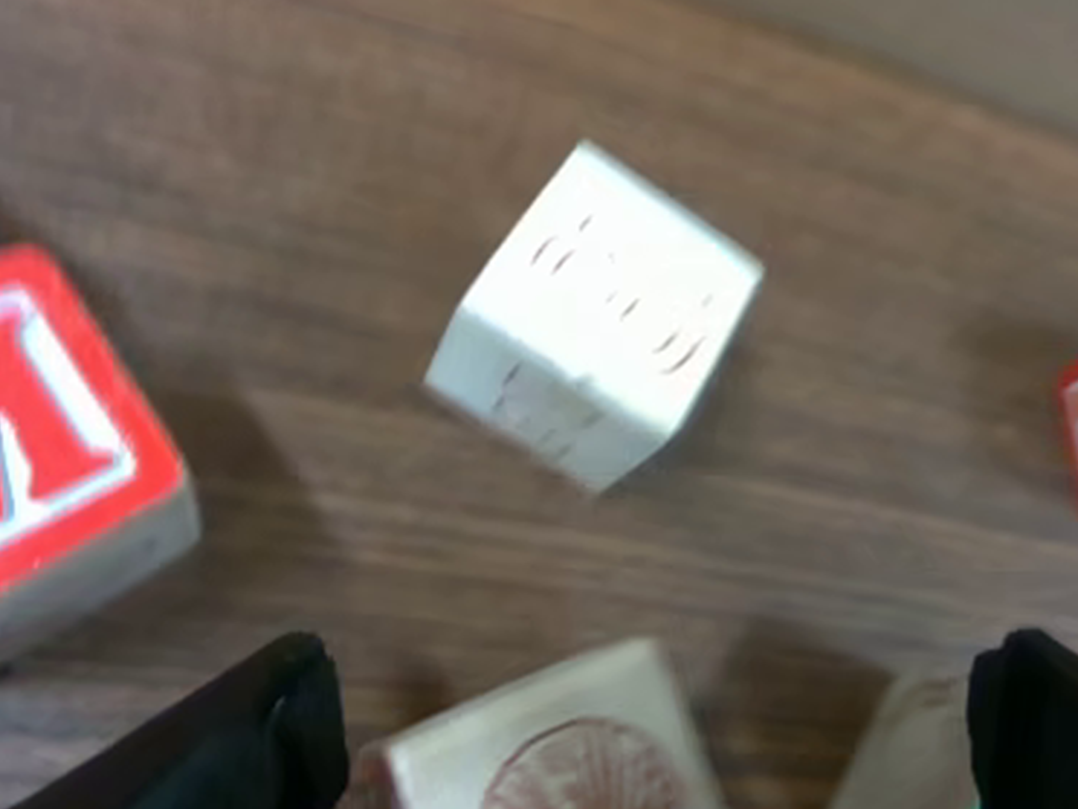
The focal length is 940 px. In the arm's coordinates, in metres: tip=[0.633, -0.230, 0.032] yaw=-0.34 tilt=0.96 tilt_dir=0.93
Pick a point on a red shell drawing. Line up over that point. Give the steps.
Red shell drawing: at (583, 798)
Spot straight below the gripper: (629, 690)
Gap right in the image ≈ -0.005 m
Gap up in the image ≈ -0.011 m
Image right, in the arm's axes = (cos(yaw), sin(yaw)) = (cos(-0.34), sin(-0.34)) = (0.943, -0.333)
Image up, in the arm's axes = (-sin(yaw), cos(yaw)) = (0.333, 0.943)
Move = gap right · image right + gap up · image up = -0.005 · (0.943, -0.333) + (-0.011) · (0.333, 0.943) = (-0.008, -0.009) m
Target = tip + move = (0.633, -0.230) + (-0.008, -0.009) = (0.625, -0.239) m
Distance to move = √((-0.008)² + (-0.009)²) = 0.012 m
Lined up before moving (within 0.02 m)? 0.012 < 0.02, so yes
